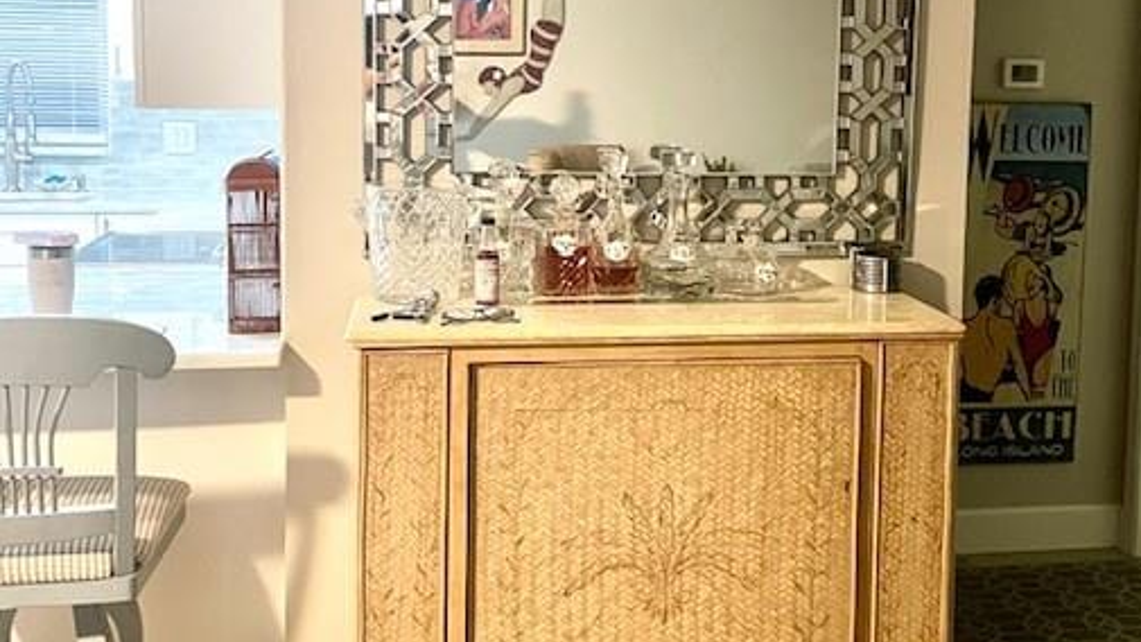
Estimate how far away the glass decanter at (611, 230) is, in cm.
326.2
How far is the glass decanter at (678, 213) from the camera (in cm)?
339.5
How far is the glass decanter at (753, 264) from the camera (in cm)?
336.2
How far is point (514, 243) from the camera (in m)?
3.297
